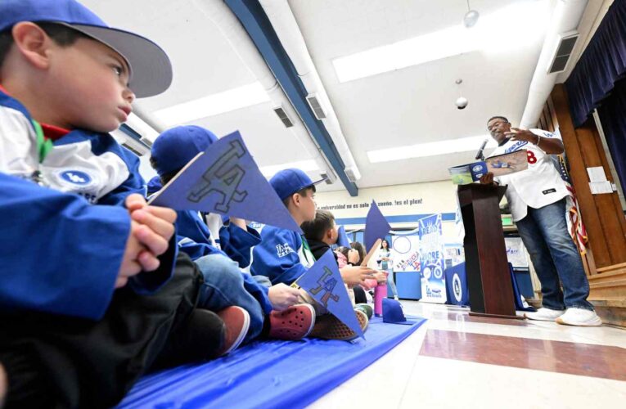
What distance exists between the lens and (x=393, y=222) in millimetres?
5801

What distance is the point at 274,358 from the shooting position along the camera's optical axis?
0.60m

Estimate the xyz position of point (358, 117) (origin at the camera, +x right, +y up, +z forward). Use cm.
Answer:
(58, 110, 369)

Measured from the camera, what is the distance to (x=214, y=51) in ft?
8.72

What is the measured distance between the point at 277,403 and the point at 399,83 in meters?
3.25

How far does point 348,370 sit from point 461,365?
0.82 ft

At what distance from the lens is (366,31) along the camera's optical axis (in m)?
2.46

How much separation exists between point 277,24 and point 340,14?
52 centimetres

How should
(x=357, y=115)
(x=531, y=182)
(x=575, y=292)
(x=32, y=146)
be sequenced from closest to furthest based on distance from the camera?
(x=32, y=146) → (x=575, y=292) → (x=531, y=182) → (x=357, y=115)

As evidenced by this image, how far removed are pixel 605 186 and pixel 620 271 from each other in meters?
1.10

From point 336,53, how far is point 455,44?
1.04 meters

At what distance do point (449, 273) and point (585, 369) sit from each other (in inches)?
135

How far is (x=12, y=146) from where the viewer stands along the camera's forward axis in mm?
328

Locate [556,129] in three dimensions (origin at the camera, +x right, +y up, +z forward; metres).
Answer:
(2.31, 0.71, 2.78)

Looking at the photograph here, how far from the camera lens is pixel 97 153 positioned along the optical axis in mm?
456

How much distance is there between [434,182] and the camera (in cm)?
568

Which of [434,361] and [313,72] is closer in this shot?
[434,361]

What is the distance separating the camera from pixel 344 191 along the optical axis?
639cm

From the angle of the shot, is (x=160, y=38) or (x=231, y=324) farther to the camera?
(x=160, y=38)

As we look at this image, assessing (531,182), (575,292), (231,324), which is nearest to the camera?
(231,324)

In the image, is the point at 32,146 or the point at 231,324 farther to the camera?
the point at 231,324

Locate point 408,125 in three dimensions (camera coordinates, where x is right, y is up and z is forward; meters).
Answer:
(1.26, 1.04, 3.84)

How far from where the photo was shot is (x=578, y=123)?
2.59 metres
